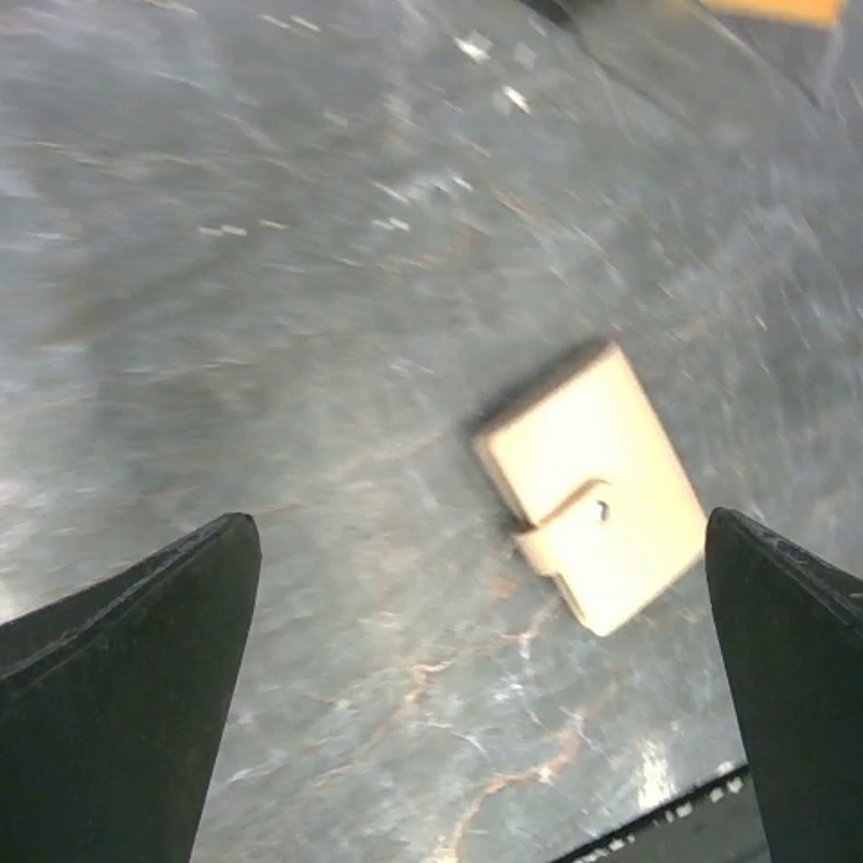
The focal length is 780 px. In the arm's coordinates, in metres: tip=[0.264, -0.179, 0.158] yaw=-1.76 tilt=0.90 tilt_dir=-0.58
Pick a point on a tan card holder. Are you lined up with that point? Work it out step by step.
Tan card holder: pixel (574, 450)
Going straight down, the gripper lands at: (303, 460)
Error right in the picture ~ 0.105 m
Error up in the picture ~ 0.001 m
Picture right, in the arm's axes = (cos(yaw), sin(yaw)) = (cos(-1.76), sin(-1.76)) = (-0.188, -0.982)
Picture up, in the arm's axes = (-sin(yaw), cos(yaw)) = (0.982, -0.188)
Move = error right * picture right + error up * picture up = 0.105 * (-0.188, -0.982) + 0.001 * (0.982, -0.188) = (-0.019, -0.103) m
Goal = tip + move = (0.264, -0.179) + (-0.019, -0.103) = (0.245, -0.282) m
Distance to move = sqrt((-0.019)**2 + (-0.103)**2) = 0.105 m
Lined up (within 0.02 m)? 0.105 >= 0.02, so no
